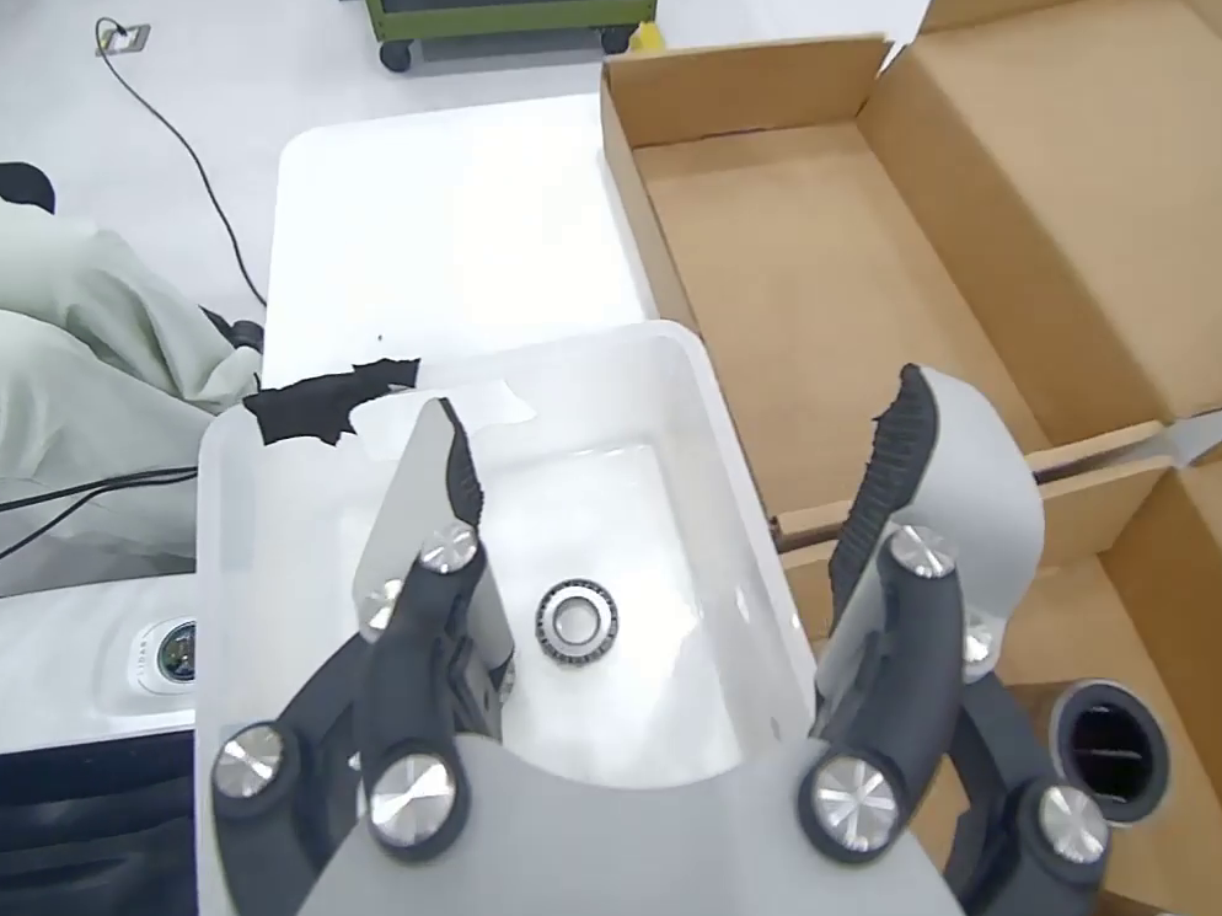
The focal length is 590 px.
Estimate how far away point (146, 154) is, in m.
1.155
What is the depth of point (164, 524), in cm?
58.0
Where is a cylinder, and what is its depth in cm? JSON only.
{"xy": [1103, 739], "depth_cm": 21.1}
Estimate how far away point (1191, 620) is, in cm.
25.2
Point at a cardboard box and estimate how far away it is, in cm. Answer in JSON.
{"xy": [1130, 185], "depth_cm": 32.7}
